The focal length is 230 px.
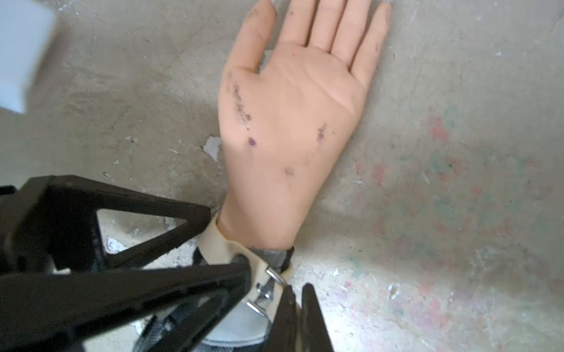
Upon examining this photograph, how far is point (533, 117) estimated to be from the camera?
0.449 ft

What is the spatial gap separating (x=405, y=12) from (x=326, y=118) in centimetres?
10.2

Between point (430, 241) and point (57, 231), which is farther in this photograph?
point (430, 241)

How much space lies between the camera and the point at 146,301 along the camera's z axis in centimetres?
7.8

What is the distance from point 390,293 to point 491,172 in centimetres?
9.9

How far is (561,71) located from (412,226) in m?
0.135

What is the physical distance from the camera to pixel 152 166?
18.4 cm

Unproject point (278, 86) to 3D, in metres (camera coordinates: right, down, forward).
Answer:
(-0.001, -0.049, 0.133)

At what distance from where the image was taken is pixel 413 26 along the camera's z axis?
153 millimetres

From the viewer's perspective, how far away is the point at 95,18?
201 mm

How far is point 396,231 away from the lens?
0.149 metres

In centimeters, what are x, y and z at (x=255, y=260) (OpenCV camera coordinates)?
(-1.3, 4.1, 12.0)

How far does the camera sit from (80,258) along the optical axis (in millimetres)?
132

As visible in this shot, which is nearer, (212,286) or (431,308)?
(212,286)

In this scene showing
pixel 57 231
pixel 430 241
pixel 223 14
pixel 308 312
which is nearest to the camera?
pixel 308 312

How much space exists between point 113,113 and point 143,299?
173 millimetres

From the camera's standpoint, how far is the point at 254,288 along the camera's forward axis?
118mm

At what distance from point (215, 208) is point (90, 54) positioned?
0.166 metres

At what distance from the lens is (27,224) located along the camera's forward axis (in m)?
0.095

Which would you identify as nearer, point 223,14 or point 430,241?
point 430,241

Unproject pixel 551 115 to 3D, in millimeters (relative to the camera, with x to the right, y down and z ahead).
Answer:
(174, -37, 135)

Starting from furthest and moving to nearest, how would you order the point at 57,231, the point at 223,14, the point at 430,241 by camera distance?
1. the point at 223,14
2. the point at 430,241
3. the point at 57,231

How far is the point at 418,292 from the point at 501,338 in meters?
0.053
